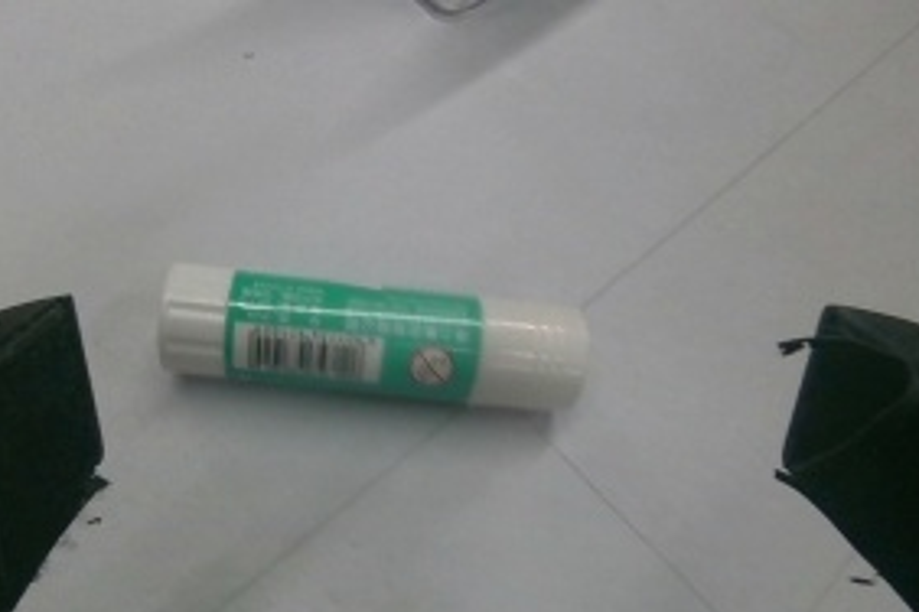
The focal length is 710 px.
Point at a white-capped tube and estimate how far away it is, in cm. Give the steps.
Pixel: (259, 327)
Edge pixels: (160, 316), (584, 363)
Apparent size = √((584 − 160)² + (363 − 316)²) = 427 px
True size ≈ 9.5 cm
Depth = focal length × true size / apparent size = 710 × 9.5 / 427 = 15.8 cm
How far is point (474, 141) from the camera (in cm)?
21.4
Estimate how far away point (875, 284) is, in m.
0.21
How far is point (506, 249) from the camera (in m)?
0.20
